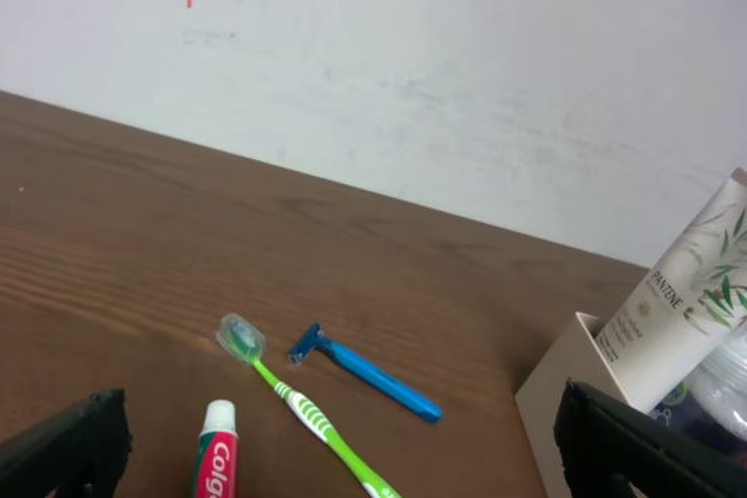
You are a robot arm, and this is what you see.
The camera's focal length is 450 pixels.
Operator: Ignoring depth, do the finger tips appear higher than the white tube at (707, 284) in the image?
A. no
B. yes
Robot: A. no
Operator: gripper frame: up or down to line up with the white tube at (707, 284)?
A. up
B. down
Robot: B. down
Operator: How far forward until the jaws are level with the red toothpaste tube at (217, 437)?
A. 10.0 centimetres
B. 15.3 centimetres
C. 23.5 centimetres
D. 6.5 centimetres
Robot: A. 10.0 centimetres
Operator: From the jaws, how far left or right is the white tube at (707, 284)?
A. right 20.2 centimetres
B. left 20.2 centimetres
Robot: A. right 20.2 centimetres
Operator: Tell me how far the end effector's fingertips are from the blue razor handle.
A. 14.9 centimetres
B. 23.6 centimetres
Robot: B. 23.6 centimetres
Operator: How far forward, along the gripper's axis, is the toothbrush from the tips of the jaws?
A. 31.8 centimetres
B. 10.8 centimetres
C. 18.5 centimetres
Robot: C. 18.5 centimetres
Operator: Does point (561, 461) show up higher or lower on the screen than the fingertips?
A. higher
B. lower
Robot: B. lower
